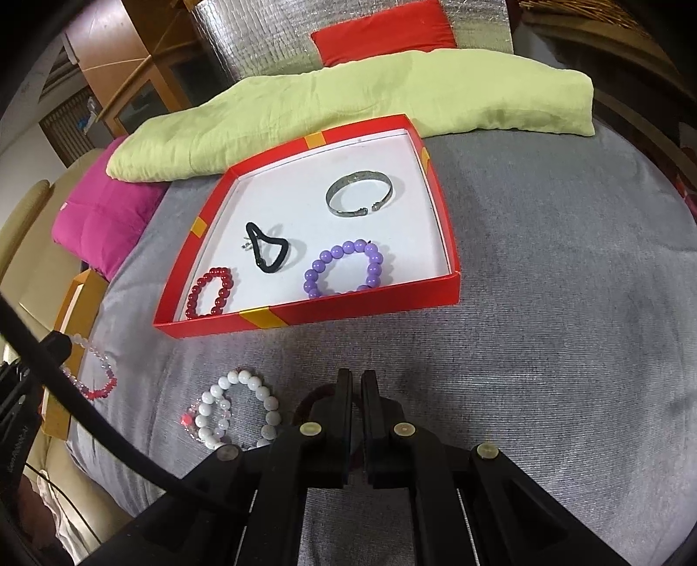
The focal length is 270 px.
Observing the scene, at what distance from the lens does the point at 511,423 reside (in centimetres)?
11.5

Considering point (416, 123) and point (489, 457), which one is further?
point (416, 123)

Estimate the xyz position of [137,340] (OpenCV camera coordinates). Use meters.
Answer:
(-0.264, 0.042, 0.247)

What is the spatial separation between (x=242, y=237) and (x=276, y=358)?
154mm

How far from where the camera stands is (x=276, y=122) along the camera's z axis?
304 mm

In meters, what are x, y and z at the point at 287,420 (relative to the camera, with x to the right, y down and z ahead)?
(-0.040, 0.070, 0.151)

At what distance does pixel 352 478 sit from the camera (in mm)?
124

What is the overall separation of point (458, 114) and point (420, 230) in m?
0.211

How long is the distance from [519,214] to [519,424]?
16.4cm

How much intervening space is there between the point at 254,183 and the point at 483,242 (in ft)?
0.989

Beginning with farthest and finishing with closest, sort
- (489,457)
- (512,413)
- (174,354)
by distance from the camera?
1. (174,354)
2. (512,413)
3. (489,457)

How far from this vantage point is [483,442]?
11.5cm

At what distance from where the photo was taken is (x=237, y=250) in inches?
9.98

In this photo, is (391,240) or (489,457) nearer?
(489,457)

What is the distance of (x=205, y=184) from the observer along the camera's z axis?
40.7 centimetres

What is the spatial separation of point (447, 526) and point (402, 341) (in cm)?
12.0

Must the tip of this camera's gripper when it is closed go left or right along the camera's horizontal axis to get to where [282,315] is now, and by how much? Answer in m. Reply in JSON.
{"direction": "left", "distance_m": 0.048}

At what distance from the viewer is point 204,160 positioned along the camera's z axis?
33.2 cm

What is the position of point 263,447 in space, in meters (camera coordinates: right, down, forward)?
(-0.029, 0.045, 0.074)

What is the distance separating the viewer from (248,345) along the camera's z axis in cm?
18.9

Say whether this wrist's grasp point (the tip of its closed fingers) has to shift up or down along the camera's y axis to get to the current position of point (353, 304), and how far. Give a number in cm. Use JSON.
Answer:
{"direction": "up", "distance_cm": 3.8}

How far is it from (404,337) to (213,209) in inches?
11.74

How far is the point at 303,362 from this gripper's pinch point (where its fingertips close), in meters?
0.052

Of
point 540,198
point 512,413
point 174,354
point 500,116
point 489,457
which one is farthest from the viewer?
point 500,116

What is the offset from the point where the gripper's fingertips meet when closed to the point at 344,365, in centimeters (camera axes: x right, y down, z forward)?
(-0.6, -0.1, 3.1)

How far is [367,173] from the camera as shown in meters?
0.240

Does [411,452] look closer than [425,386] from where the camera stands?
Yes
